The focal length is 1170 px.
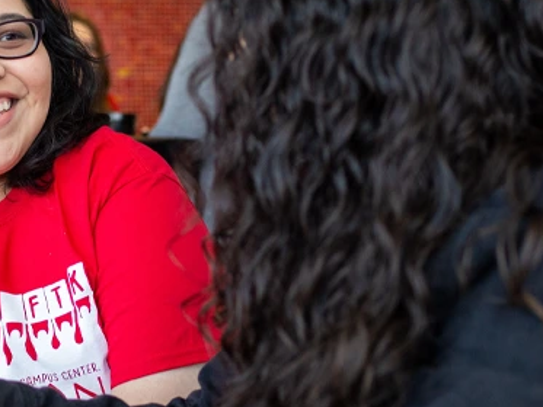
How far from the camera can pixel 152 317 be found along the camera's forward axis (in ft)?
4.64

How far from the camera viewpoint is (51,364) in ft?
4.68

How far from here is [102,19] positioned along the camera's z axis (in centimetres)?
747

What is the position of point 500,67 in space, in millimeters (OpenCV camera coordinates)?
(151, -90, 788)

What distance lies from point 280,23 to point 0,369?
751 millimetres

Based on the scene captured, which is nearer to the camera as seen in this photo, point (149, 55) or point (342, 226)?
point (342, 226)

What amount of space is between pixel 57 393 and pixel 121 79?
259 inches

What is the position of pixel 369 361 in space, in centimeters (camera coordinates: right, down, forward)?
(6, 10, 73)

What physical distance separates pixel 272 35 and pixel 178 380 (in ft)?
2.24

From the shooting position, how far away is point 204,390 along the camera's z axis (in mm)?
1126

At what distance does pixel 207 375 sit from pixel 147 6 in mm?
6631

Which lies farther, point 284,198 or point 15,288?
point 15,288

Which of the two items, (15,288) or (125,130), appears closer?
(15,288)

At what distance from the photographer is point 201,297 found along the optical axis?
4.12 feet

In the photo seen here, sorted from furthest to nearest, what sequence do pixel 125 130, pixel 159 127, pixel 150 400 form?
pixel 125 130 > pixel 159 127 > pixel 150 400

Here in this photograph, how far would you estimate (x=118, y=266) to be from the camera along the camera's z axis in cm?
146

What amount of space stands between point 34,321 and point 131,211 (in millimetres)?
191

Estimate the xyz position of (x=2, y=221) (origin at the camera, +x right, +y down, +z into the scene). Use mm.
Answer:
(-360, 24, 1538)

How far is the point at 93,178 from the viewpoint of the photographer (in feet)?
5.15

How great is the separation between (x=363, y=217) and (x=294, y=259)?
0.07m

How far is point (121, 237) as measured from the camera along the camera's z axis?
1.48 metres

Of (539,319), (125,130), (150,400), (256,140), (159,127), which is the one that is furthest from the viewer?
(125,130)

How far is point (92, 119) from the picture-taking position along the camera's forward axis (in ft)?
5.55
